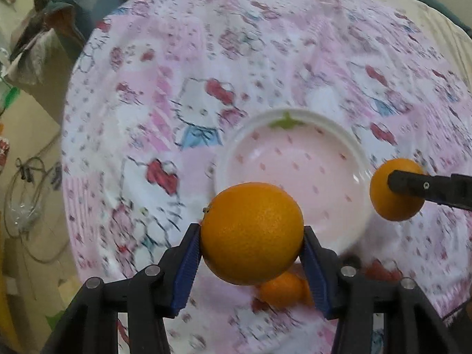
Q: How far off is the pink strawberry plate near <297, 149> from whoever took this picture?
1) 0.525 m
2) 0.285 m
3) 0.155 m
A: 2
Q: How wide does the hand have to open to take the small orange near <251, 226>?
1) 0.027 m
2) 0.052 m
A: 2
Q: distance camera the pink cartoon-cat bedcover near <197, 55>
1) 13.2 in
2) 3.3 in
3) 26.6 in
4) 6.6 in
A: 1
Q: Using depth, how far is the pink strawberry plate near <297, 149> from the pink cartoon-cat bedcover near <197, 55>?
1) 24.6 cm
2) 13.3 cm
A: 1
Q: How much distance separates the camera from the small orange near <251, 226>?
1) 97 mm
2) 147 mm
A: 1
